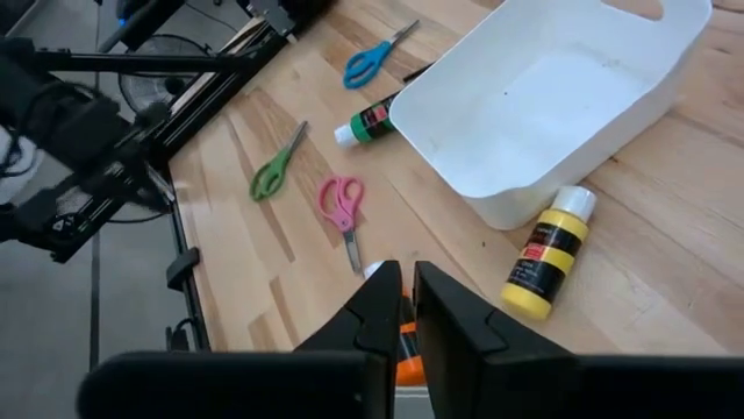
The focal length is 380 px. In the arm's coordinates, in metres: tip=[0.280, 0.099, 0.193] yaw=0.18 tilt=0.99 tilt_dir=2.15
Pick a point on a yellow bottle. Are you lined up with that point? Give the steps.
Yellow bottle: pixel (543, 265)
Where the gripper would land if lowered straight down: (535, 366)
Gap right in the picture: about 0.022 m
Gap up in the picture: about 0.060 m
Picture right, in the arm's axes = (cos(yaw), sin(yaw)) = (cos(0.18), sin(0.18)) = (0.984, 0.179)
Picture up, in the arm's axes = (-sin(yaw), cos(yaw)) = (-0.179, 0.984)
Move = gap right * picture right + gap up * picture up = 0.022 * (0.984, 0.179) + 0.060 * (-0.179, 0.984) = (0.011, 0.063) m
Goal = tip + move = (0.280, 0.099) + (0.011, 0.063) = (0.291, 0.162) m
Distance to move = sqrt(0.011^2 + 0.063^2) = 0.064 m
Lined up (within 0.02 m)? 0.064 >= 0.02, so no
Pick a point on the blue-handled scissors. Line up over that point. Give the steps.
Blue-handled scissors: pixel (365, 63)
Where the gripper would land if lowered straight down: (535, 366)
Gap right in the picture: about -0.134 m
Gap up in the picture: about 0.380 m
Picture right, in the arm's axes = (cos(yaw), sin(yaw)) = (cos(0.18), sin(0.18)) = (0.984, 0.179)
Picture up, in the arm's axes = (-sin(yaw), cos(yaw)) = (-0.179, 0.984)
Move = gap right * picture right + gap up * picture up = -0.134 * (0.984, 0.179) + 0.380 * (-0.179, 0.984) = (-0.200, 0.350) m
Goal = tip + move = (0.280, 0.099) + (-0.200, 0.350) = (0.080, 0.449) m
Distance to move = sqrt((-0.200)^2 + 0.350^2) = 0.403 m
Already lined up (within 0.02 m)? 0.403 >= 0.02, so no
